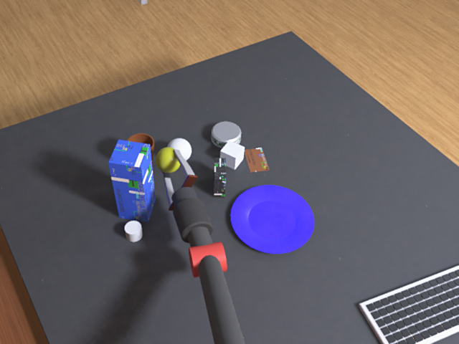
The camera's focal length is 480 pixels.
The estimated depth of the cube seen at 232,154 from the camera is 1.29 m.
Relative to the camera, the can seen at 225,134 sits at a depth of 1.36 m.
Going straight from the point at 270,224 to the can seen at 225,134 covers 0.31 m.
Measured from the camera, the box seen at 219,177 is 1.20 m away.
The point at 237,125 lies at roughly 1.39 m from the camera.
Checking the point at 158,171 against the point at 187,212, the one with less depth is the point at 187,212.
From where the picture was taken, the point at 270,224 is about 1.20 m away.
